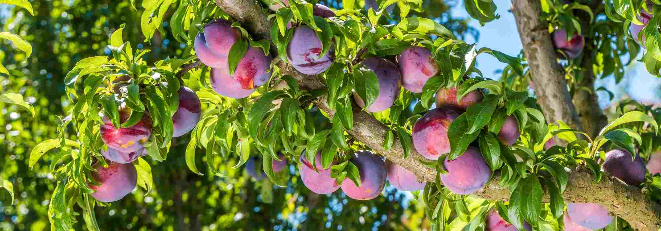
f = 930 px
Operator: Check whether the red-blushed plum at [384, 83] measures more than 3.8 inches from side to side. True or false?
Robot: False.
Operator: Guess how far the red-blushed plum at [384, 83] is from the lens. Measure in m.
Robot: 0.987 metres or so.
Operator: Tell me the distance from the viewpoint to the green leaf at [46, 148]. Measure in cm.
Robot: Looks like 110.8 centimetres.
